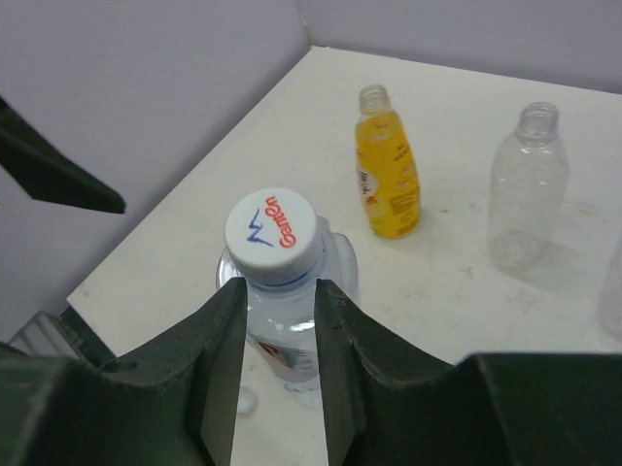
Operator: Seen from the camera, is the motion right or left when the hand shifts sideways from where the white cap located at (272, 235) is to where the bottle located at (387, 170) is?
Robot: right
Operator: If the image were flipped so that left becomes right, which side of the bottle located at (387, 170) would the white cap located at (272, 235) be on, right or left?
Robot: right
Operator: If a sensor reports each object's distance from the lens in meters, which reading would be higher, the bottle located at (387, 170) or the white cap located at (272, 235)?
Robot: the bottle
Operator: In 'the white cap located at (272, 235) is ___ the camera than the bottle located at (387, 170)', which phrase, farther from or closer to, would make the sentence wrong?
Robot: farther from
